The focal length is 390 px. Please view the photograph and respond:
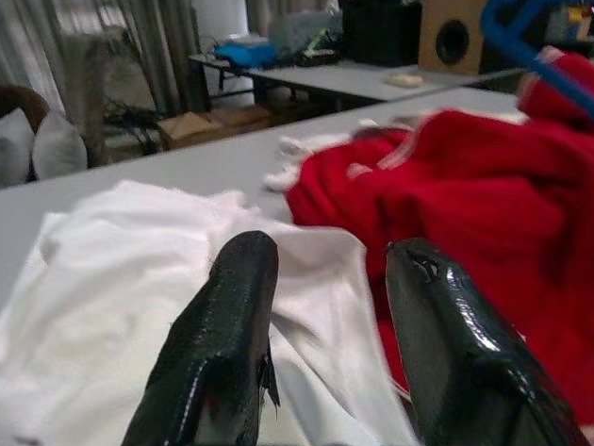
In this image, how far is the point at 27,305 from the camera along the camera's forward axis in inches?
10.06

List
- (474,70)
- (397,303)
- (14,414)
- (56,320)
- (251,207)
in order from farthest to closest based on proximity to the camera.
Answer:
1. (474,70)
2. (251,207)
3. (56,320)
4. (14,414)
5. (397,303)

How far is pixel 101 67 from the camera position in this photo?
3.789 feet

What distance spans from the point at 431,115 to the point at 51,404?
30.3cm

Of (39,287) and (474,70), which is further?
(474,70)

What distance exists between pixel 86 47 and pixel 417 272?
4.311 ft

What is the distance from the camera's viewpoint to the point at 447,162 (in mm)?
273

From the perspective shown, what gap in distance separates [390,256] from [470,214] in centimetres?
14.0

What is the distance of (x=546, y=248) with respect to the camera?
21.7cm

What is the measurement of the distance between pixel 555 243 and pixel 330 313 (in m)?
0.133

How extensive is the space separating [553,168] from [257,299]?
21.3cm

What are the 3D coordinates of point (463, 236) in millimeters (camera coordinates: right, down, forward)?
(92, 7, 211)

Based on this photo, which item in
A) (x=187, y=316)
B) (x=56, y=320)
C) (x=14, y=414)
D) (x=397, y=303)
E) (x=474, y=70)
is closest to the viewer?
(x=187, y=316)

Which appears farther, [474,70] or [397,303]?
[474,70]

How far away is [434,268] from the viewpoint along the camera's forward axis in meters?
0.075

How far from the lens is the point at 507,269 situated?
219 millimetres

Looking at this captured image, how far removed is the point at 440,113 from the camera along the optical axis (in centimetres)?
29.1

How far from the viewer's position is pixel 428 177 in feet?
0.892

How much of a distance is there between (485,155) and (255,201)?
262 mm

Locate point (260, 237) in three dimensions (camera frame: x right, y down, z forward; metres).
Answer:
(-0.009, 0.003, 0.092)

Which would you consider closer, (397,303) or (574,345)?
(397,303)

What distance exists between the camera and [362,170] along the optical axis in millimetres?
310

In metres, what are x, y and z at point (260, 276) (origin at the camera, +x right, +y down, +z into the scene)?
(-0.007, 0.011, 0.076)
